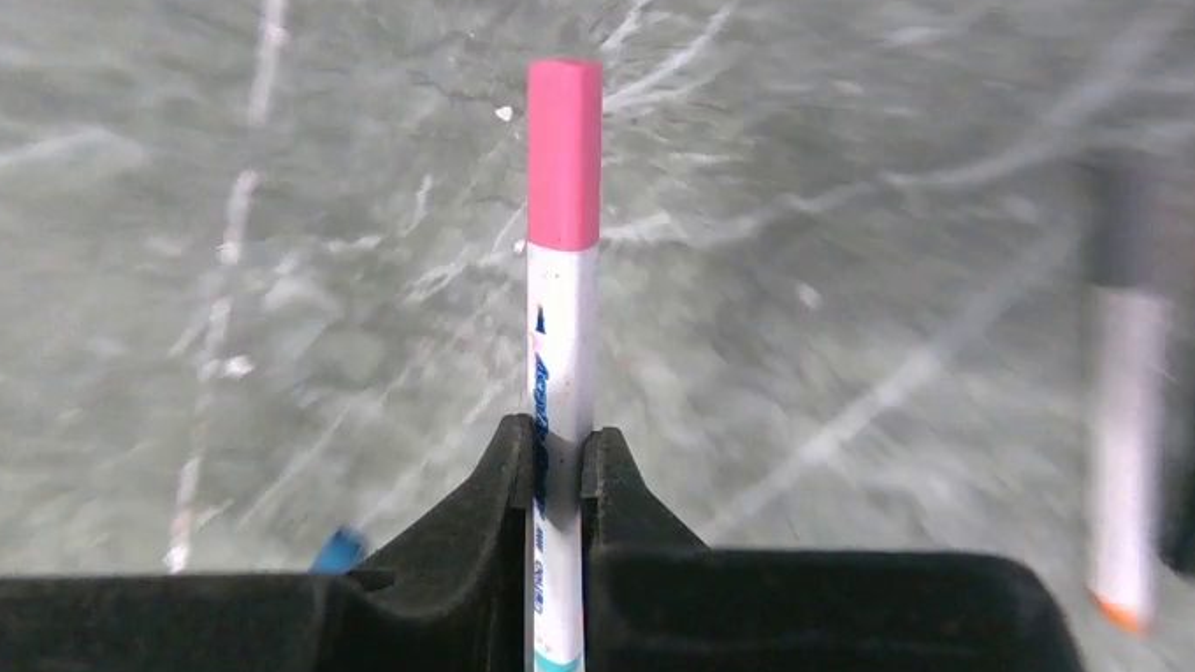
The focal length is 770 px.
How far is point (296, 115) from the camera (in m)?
0.214
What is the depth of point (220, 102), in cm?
21.7
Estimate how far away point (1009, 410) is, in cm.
20.0
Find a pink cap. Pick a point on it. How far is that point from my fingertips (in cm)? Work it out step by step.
Where the fingertips would meet: pixel (572, 442), depth: about 14.9 cm
Pink cap: pixel (564, 81), depth: about 11.6 cm
Forward = object depth - fingertip depth = 11.6 - 14.9 = -3.3 cm
Right of the fingertips: about 0.0 cm
Down from the fingertips: about -5.9 cm
Total distance = sqrt(forward^2 + right^2 + down^2) = sqrt((-3.3)^2 + 0.0^2 + (-5.9)^2) = 6.8 cm
